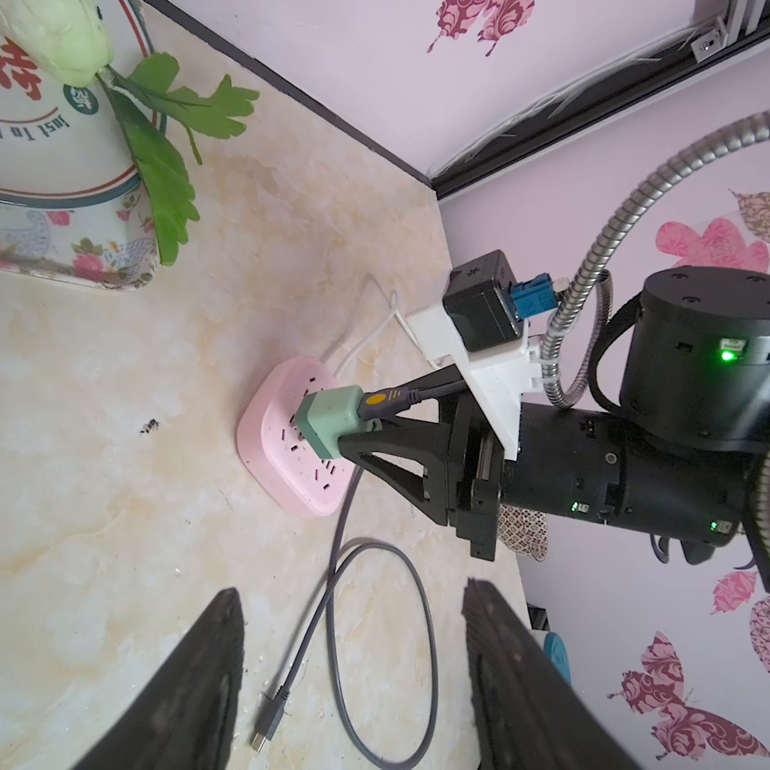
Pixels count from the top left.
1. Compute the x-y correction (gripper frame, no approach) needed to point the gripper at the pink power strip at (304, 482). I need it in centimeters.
left by 3.2, down by 11.7
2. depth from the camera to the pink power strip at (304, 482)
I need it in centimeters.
30.6
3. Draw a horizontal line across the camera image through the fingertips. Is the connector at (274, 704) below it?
yes
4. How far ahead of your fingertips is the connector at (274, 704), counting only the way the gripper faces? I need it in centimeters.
9.5
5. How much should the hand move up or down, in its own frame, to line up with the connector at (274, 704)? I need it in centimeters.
down by 22.0
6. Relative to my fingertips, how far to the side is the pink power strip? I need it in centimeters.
left by 3.2
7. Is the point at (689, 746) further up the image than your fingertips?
no
